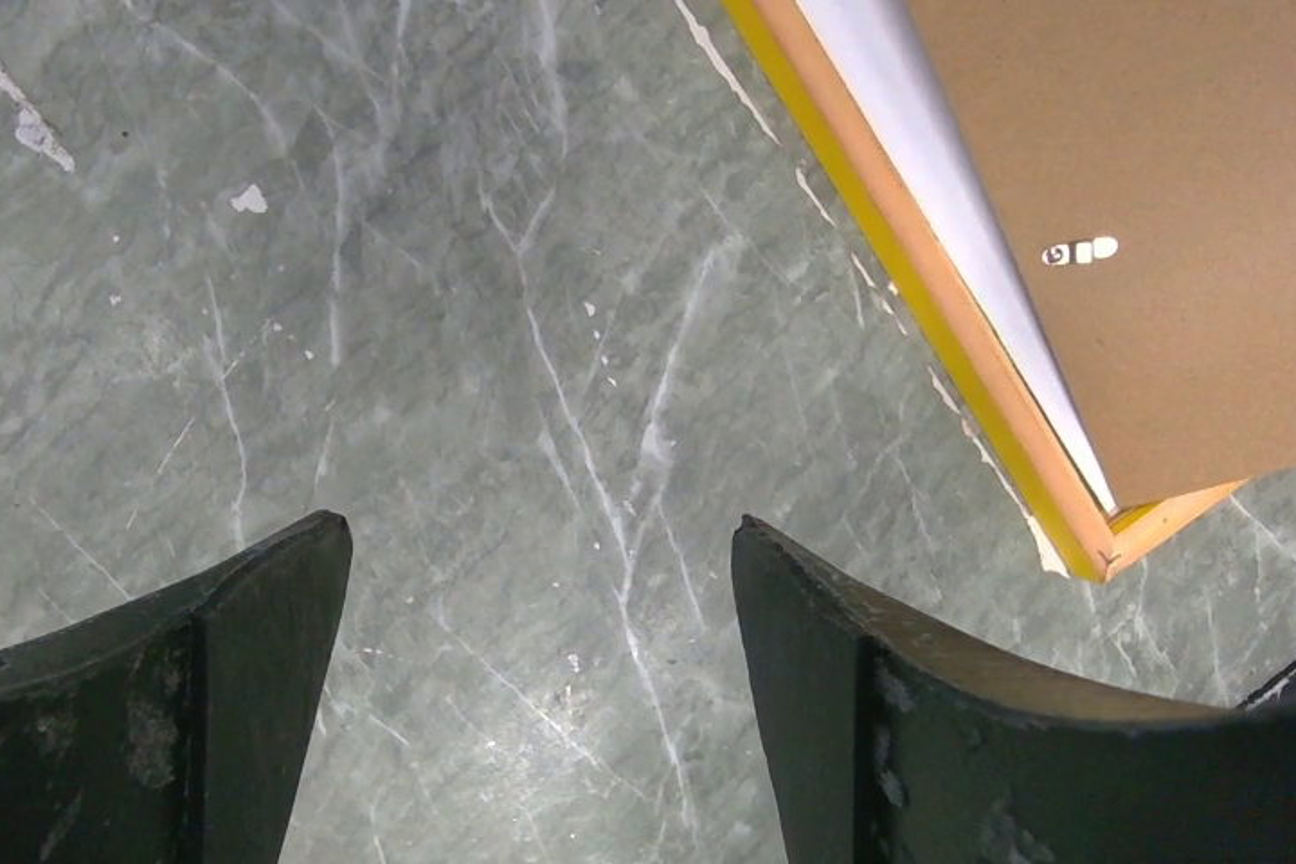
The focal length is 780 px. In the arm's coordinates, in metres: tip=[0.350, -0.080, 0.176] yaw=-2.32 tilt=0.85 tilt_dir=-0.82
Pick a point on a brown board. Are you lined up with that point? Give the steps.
Brown board: at (1145, 108)
Spot straight below the gripper: (521, 463)
Error right in the picture ~ 0.213 m
Error up in the picture ~ 0.129 m
Picture right, in the arm's axes = (cos(yaw), sin(yaw)) = (cos(-2.32), sin(-2.32)) = (-0.681, -0.732)
Picture up, in the arm's axes = (-sin(yaw), cos(yaw)) = (0.732, -0.681)
Move = error right * picture right + error up * picture up = 0.213 * (-0.681, -0.732) + 0.129 * (0.732, -0.681) = (-0.051, -0.244) m
New position = tip + move = (0.350, -0.080) + (-0.051, -0.244) = (0.299, -0.324) m
Distance to move = sqrt((-0.051)**2 + (-0.244)**2) = 0.249 m
Lined up (within 0.02 m)? 0.249 >= 0.02, so no
